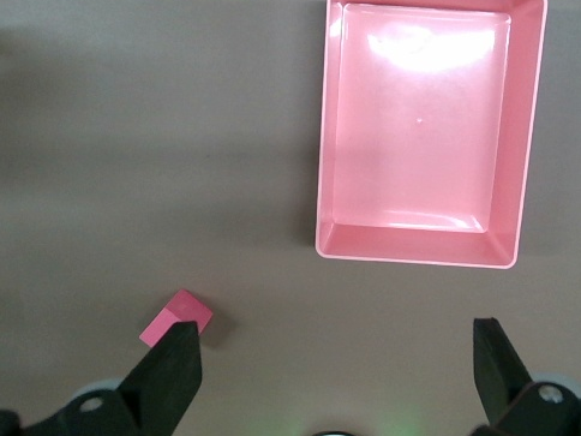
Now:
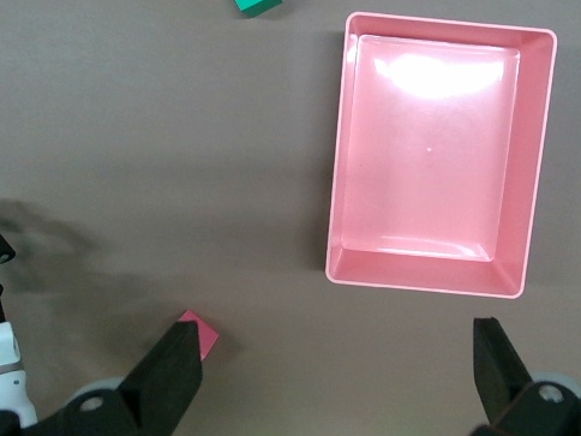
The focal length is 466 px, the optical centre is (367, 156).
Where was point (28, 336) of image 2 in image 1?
[22, 317]
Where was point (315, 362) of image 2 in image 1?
[310, 337]
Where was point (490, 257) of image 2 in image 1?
[483, 228]
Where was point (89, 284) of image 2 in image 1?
[80, 265]
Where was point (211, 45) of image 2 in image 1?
[192, 18]
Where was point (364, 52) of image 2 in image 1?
[349, 21]
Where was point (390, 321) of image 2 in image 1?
[384, 294]
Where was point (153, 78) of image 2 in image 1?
[133, 55]
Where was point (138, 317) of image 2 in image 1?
[131, 297]
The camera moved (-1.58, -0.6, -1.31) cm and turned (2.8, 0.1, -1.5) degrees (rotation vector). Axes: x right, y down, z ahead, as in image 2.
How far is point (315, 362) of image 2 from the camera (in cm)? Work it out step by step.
In image 1: (310, 337)
Lens distortion: small
Corrected for the turn = (310, 337) rotated by (-2.8, -0.1, 1.5) degrees = (303, 362)
Parallax in x = 303 - 315 = -12 px
Pixels from centre = 303 - 367 = -64 px
Depth = (focal length × move right - pixels from centre × move ahead) / parallax = (466 × (-1.58) - (-64) × (-1.31)) / (-12) = (-736.28 - 83.84) / (-12) = -820.12 / (-12) = 68.3 cm
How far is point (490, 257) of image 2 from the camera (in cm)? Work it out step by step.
In image 1: (483, 228)
Lens distortion: small
Corrected for the turn = (483, 228) rotated by (-2.8, -0.1, 1.5) degrees = (481, 255)
Parallax in x = 481 - 490 = -9 px, too small to triangulate
Depth by eye ≈ 65.5 cm
